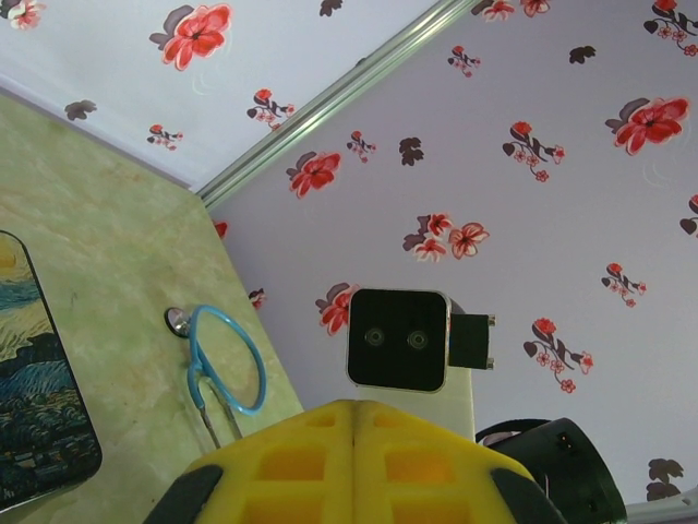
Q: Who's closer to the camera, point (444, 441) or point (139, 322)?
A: point (444, 441)
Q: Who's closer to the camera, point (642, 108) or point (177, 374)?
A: point (177, 374)
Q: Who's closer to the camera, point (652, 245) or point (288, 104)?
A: point (652, 245)
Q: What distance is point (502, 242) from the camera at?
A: 72.5 cm
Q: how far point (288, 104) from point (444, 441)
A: 83.8 cm
